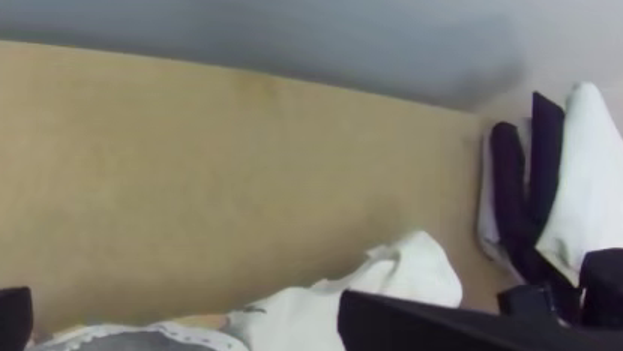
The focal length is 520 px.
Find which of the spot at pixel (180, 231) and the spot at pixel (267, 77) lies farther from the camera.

The spot at pixel (267, 77)

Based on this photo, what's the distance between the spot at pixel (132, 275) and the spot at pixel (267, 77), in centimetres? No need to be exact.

~21 centimetres

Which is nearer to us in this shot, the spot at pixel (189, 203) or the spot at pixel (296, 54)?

The spot at pixel (189, 203)

